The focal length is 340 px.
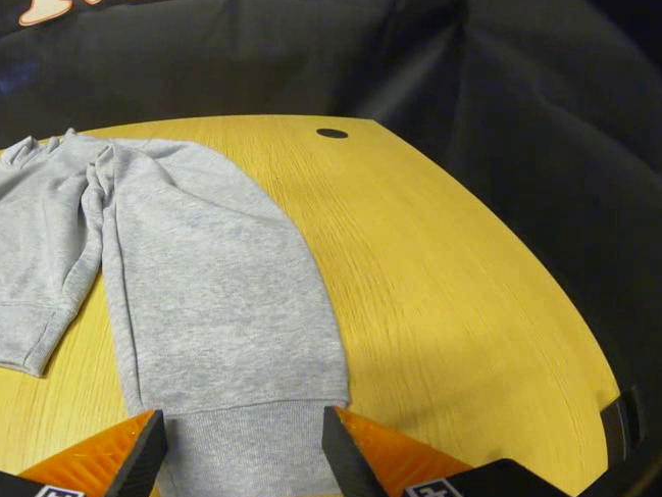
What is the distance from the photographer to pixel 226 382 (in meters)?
0.162

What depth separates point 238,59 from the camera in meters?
0.552

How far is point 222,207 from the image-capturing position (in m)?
0.283

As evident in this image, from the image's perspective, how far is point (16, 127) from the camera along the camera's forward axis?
426 mm

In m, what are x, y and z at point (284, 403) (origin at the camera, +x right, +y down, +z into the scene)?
(-0.021, 0.096, 0.159)

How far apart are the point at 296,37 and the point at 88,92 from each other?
460mm

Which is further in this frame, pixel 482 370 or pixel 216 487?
pixel 482 370

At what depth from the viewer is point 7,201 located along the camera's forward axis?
0.260 metres

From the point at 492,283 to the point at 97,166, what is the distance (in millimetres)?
440

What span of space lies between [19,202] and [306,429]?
0.419 m

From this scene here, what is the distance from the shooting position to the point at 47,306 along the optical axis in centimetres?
16.9

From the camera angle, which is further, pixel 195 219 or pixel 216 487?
pixel 195 219

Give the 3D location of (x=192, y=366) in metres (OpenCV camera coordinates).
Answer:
(-0.078, 0.078, 0.165)

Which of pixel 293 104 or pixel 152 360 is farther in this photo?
pixel 293 104

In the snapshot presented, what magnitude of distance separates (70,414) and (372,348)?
0.196 m

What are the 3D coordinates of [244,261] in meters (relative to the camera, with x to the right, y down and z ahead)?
(-0.065, 0.011, 0.241)

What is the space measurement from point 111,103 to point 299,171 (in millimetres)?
484

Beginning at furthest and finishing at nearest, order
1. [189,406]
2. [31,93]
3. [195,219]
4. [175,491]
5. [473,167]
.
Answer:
[473,167]
[31,93]
[195,219]
[189,406]
[175,491]

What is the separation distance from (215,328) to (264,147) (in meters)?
0.372

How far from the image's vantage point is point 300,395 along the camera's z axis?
6.50 inches

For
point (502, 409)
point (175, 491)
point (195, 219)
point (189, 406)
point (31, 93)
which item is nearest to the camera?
point (175, 491)

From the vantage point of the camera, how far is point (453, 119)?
0.803m

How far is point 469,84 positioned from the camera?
2.298ft
